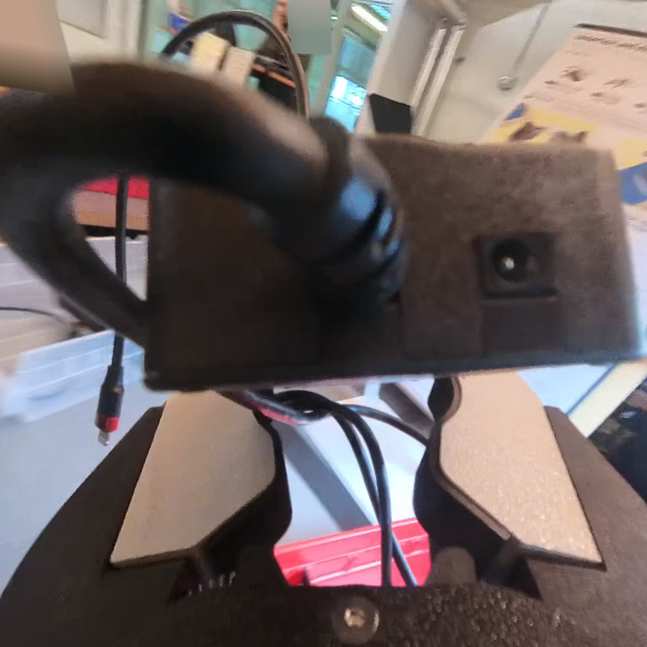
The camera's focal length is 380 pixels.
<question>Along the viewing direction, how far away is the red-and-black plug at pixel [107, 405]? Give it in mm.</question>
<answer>240 millimetres</answer>
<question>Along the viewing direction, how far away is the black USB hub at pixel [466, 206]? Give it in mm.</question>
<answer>45 millimetres</answer>
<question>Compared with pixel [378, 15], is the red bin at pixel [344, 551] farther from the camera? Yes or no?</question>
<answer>no</answer>
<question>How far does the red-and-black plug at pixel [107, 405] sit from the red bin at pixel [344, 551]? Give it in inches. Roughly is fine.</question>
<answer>8 inches</answer>
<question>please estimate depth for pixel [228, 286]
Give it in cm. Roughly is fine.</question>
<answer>5 centimetres</answer>
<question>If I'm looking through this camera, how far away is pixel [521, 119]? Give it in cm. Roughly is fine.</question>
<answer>45 centimetres</answer>
